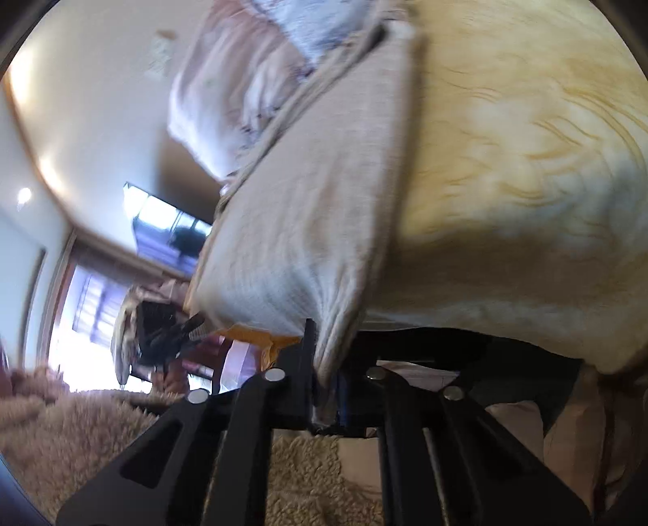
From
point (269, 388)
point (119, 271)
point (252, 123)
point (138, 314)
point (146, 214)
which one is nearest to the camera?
point (269, 388)

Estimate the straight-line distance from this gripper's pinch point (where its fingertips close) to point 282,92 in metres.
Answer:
0.483

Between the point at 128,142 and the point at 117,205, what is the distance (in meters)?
0.820

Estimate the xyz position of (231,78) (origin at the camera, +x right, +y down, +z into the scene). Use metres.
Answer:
(-0.201, -0.405, 0.409)

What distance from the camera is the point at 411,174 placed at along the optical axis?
0.250 feet

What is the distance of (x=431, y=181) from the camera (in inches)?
2.70

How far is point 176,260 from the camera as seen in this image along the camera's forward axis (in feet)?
4.729

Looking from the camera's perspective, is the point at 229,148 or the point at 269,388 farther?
the point at 229,148

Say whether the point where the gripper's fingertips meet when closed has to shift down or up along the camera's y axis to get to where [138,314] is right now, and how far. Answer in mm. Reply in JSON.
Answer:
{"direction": "down", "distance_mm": 55}

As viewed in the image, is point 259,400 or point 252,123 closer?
point 259,400

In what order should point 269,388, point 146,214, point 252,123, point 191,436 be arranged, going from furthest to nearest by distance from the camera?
point 146,214, point 252,123, point 269,388, point 191,436

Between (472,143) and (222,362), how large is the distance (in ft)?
3.795

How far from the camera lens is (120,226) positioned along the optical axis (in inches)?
67.64

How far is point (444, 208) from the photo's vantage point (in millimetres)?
63

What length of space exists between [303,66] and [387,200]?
46.2 cm

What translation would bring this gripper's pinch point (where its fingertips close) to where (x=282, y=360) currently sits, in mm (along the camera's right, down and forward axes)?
(-16, -1, -43)

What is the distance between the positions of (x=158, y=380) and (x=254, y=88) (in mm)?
615

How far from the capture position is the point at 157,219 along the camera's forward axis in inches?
41.82

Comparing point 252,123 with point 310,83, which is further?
point 252,123

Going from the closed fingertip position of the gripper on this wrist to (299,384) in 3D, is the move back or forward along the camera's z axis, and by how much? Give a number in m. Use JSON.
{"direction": "back", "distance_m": 0.055}

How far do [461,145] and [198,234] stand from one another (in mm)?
1290

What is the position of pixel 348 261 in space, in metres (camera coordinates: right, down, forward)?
(0.009, -0.001, 0.086)

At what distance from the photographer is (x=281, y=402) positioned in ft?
0.224

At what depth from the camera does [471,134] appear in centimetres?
5.9

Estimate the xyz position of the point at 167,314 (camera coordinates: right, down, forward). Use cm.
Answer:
(-30.5, 10.0, 41.2)

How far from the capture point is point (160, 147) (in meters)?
0.806

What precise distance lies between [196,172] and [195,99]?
1.787 feet
